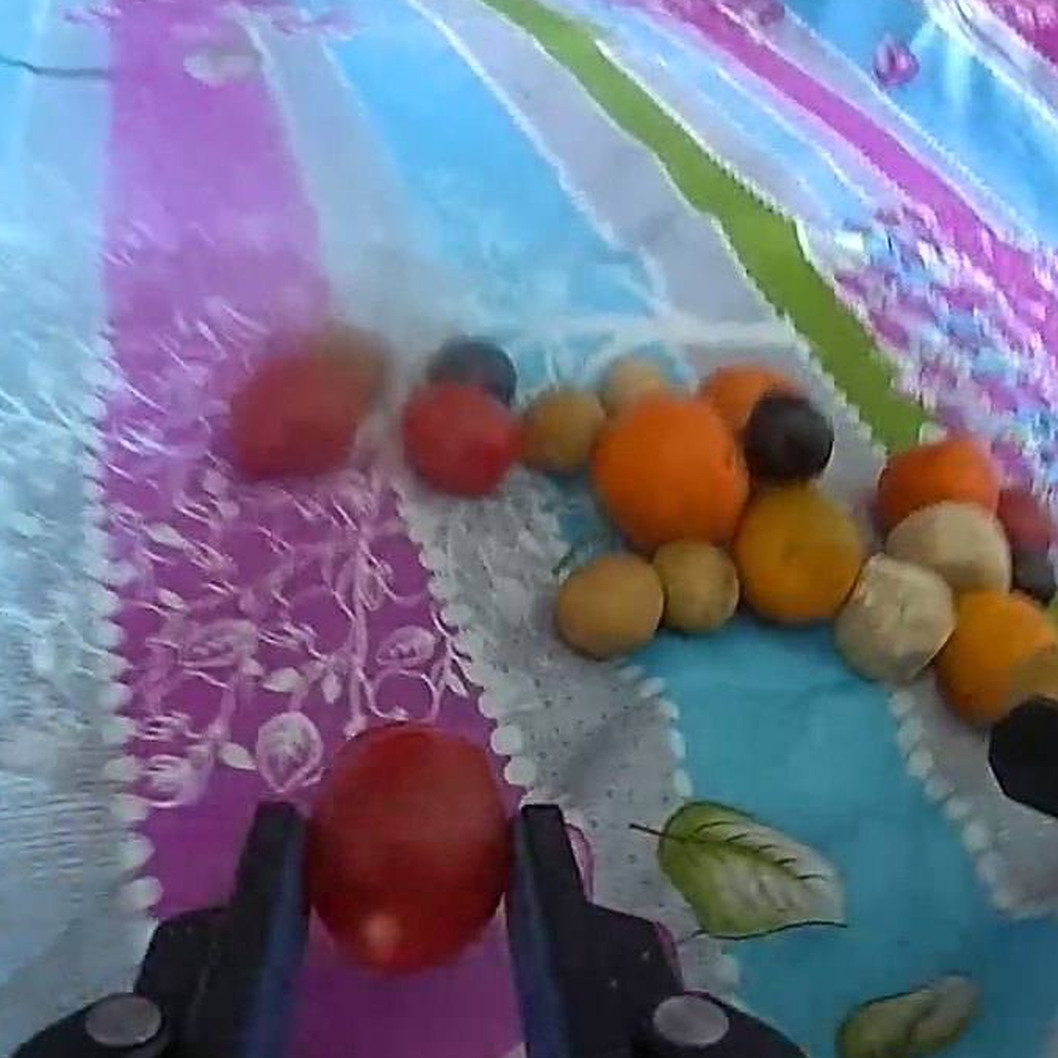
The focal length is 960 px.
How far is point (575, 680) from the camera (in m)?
0.213
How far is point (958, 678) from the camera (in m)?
0.220
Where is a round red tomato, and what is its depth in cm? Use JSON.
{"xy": [404, 845], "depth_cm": 10.9}
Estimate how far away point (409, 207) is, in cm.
33.9
